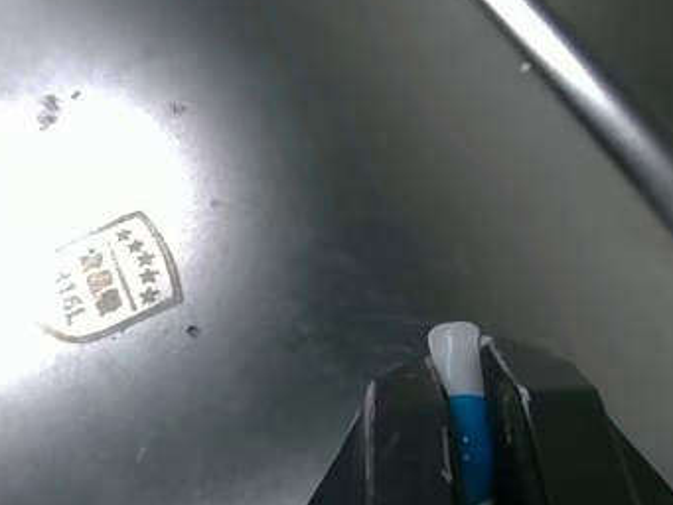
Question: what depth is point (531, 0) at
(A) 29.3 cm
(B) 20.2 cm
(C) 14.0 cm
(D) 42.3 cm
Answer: (C)

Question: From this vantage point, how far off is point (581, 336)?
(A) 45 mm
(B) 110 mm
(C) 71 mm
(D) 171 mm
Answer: (B)

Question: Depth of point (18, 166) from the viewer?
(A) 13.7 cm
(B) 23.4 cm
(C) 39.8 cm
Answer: (A)

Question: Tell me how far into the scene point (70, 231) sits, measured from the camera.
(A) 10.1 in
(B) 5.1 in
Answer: (B)

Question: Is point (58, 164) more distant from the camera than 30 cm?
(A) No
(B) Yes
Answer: (A)

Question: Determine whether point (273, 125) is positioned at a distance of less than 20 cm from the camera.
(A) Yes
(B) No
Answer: (A)

